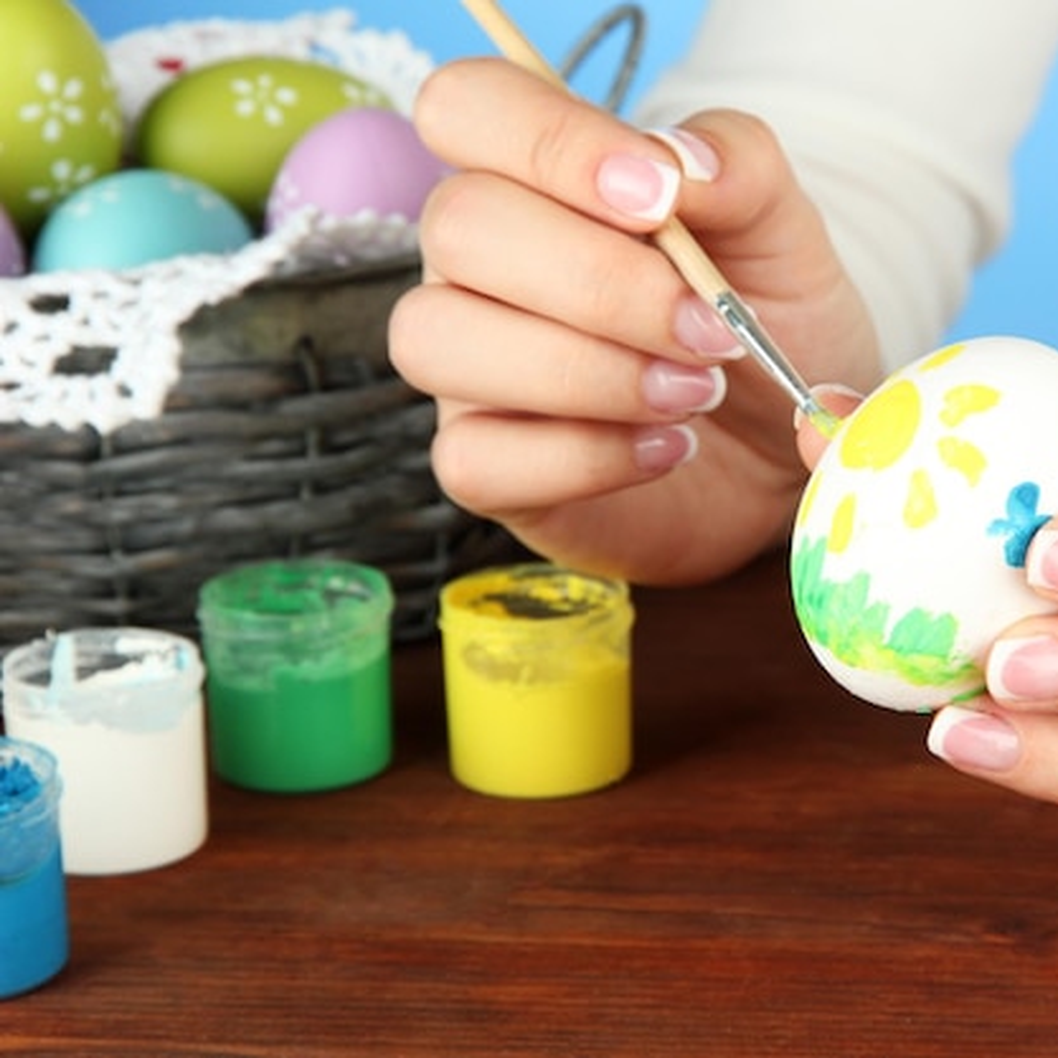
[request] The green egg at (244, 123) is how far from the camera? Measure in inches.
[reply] Somewhere near 29.0 inches.
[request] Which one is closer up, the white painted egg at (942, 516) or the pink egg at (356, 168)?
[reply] That's the white painted egg.
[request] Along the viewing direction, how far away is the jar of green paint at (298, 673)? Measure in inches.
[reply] Somewhere near 24.2 inches.
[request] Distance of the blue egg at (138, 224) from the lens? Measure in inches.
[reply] Roughly 26.8 inches.
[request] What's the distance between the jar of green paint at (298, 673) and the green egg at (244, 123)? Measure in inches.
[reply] Straight line: 6.8 inches.
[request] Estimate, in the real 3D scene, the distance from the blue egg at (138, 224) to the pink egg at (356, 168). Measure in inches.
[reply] My estimate is 1.9 inches.
